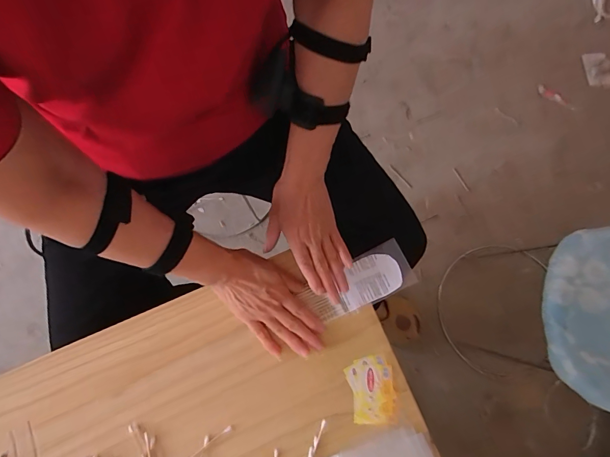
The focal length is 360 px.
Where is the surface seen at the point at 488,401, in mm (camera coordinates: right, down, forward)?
(450, 425, 893)

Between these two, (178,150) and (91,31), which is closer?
(91,31)

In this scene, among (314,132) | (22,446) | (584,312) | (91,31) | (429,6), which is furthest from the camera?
(429,6)

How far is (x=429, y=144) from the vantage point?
42.05 inches

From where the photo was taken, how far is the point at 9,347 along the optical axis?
915 mm

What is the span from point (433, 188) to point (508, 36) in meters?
0.55

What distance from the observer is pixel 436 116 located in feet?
3.56

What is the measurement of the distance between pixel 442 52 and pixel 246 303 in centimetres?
103.3

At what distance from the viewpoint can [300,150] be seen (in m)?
0.42

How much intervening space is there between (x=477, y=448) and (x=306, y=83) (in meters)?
0.94

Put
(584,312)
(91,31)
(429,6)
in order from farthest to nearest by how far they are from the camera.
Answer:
1. (429,6)
2. (584,312)
3. (91,31)

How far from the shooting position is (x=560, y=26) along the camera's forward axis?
1144 millimetres

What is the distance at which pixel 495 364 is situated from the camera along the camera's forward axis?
2.979ft

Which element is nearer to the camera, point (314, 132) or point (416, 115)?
point (314, 132)

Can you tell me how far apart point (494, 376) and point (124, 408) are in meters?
0.83

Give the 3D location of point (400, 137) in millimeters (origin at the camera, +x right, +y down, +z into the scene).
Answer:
(282, -268, 1072)

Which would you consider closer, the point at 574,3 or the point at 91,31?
the point at 91,31

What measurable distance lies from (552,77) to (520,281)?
62.7cm

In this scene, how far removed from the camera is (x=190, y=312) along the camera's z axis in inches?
19.16

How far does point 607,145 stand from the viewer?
3.383 feet

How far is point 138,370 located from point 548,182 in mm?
1066

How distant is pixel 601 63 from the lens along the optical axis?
3.488 feet

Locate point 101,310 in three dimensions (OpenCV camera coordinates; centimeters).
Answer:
(-30.4, 12.3, 54.3)
